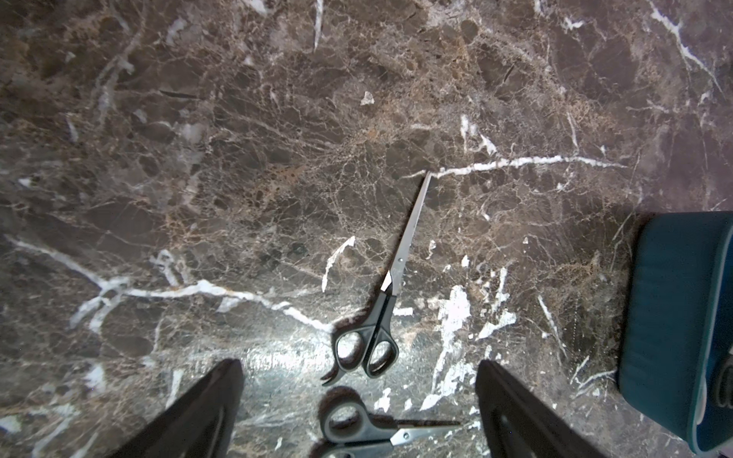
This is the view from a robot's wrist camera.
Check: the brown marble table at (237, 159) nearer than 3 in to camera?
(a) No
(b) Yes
(a) No
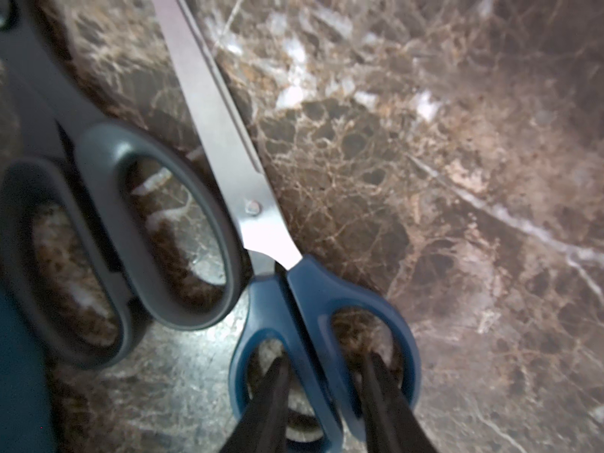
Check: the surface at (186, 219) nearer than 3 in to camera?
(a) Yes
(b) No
(b) No
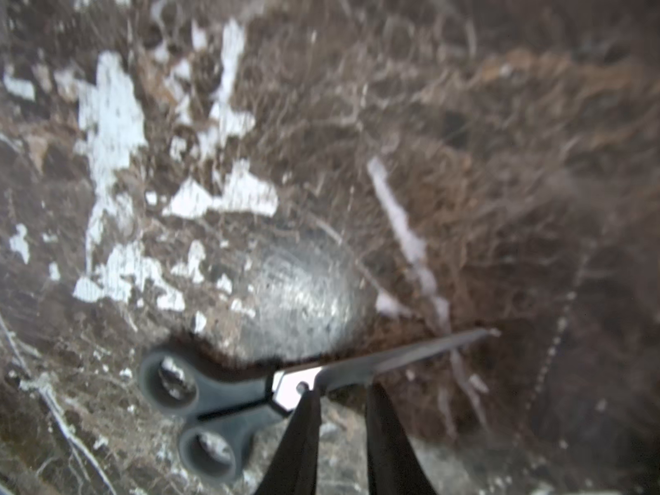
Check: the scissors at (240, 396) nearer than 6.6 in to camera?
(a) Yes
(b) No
(a) Yes
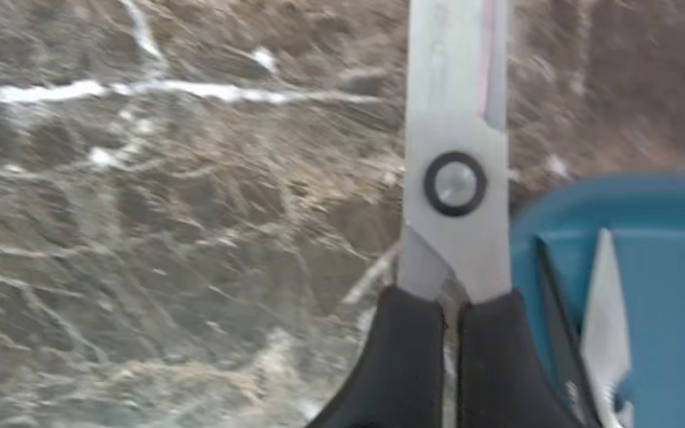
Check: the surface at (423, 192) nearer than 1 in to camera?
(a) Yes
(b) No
(b) No
